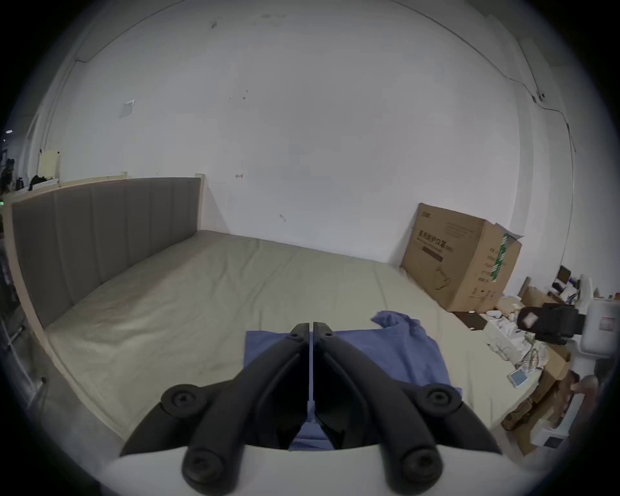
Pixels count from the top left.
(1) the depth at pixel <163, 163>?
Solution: 98.7 cm.
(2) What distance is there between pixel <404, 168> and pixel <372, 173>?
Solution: 25.2 cm.
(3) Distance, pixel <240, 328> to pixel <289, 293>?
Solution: 25.0 cm.
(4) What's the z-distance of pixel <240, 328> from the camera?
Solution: 44.4 cm.
